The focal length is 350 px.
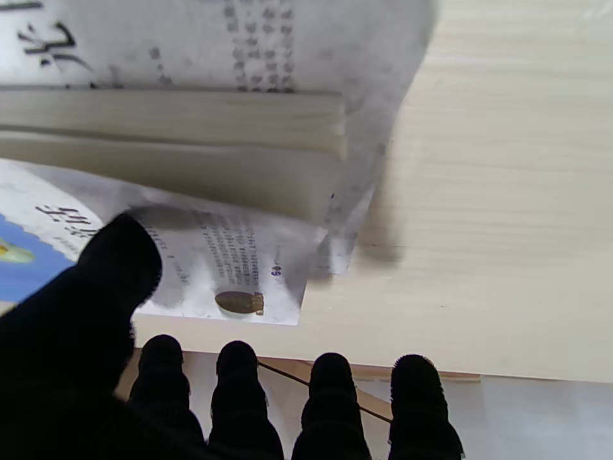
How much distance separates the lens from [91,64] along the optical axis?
0.295 feet

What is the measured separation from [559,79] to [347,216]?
0.076 meters

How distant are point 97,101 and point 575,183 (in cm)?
15.7

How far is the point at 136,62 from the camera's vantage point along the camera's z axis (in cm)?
9.0

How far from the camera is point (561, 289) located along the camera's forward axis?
19.5 centimetres

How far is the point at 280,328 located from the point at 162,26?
234mm

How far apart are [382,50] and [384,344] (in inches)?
10.04

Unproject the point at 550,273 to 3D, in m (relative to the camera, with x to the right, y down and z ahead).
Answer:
(0.117, 0.021, 0.181)

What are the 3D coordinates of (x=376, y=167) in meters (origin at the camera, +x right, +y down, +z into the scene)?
(0.023, -0.021, 0.123)

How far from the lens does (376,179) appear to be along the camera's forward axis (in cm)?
12.9

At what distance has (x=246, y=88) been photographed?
9.6 cm

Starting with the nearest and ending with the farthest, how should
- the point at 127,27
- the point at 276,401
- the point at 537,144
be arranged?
1. the point at 127,27
2. the point at 537,144
3. the point at 276,401

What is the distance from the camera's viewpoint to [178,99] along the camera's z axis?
0.097 meters

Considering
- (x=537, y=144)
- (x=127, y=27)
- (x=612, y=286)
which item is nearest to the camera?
(x=127, y=27)

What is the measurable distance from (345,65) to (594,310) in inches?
8.50

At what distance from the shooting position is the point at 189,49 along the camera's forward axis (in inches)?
3.43

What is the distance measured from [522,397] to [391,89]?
18.10 inches

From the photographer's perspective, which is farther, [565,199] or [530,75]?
[565,199]

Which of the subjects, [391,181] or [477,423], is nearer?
[391,181]

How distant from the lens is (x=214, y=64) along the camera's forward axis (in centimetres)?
9.1

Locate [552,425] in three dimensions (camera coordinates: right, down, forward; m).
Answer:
(0.268, 0.214, 0.408)

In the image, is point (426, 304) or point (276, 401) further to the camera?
point (276, 401)

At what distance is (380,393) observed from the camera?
422 millimetres
